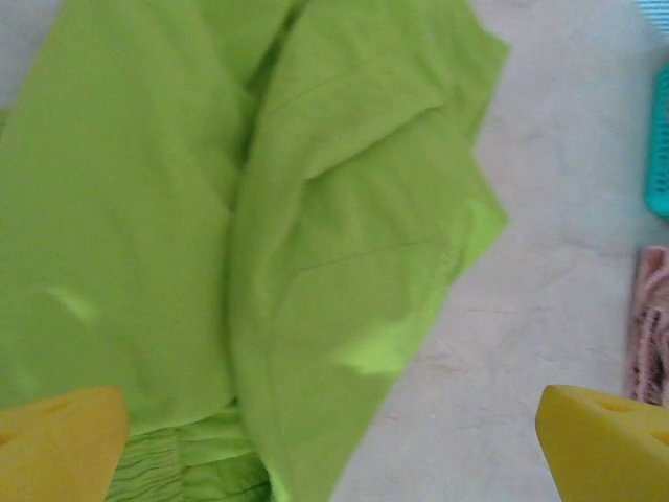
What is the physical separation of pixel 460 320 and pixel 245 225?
0.23 metres

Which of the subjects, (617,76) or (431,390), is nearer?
(431,390)

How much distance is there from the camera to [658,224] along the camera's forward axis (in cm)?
51.7

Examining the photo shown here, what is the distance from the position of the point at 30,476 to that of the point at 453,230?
24.1 centimetres

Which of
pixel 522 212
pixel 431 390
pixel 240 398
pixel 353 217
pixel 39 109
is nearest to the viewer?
pixel 39 109

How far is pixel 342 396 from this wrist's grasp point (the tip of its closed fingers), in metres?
0.16

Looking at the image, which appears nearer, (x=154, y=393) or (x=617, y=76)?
(x=154, y=393)

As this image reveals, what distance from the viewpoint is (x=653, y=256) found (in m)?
0.47

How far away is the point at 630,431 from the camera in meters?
0.07

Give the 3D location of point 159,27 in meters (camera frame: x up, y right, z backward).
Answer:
(0.110, -0.083, -0.199)

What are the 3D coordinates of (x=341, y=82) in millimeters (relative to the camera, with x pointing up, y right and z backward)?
(103, 8, -247)

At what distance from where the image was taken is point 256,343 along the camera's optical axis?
196 millimetres

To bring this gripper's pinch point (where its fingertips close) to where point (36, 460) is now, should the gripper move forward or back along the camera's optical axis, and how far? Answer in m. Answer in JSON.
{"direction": "back", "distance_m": 0.026}

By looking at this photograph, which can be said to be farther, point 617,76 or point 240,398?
point 617,76

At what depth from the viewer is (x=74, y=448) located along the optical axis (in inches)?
3.00

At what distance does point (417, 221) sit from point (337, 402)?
11.8 cm

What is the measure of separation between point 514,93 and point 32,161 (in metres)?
0.40

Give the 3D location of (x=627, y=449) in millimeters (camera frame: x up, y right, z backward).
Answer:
(-32, 49, -67)

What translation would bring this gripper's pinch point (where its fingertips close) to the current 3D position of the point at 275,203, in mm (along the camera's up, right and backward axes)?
(58, -26, -101)

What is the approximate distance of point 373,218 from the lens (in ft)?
0.76

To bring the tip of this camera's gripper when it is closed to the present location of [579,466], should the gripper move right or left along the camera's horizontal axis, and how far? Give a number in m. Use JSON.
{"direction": "right", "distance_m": 0.048}

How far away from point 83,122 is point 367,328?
0.565 ft

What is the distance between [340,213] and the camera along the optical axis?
220mm

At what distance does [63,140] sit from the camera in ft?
0.57

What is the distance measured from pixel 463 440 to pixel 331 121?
28.2cm

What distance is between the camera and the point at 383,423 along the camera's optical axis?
30.5 cm

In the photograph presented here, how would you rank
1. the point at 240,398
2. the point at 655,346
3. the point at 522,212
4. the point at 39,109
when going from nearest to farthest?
the point at 39,109 < the point at 240,398 < the point at 522,212 < the point at 655,346
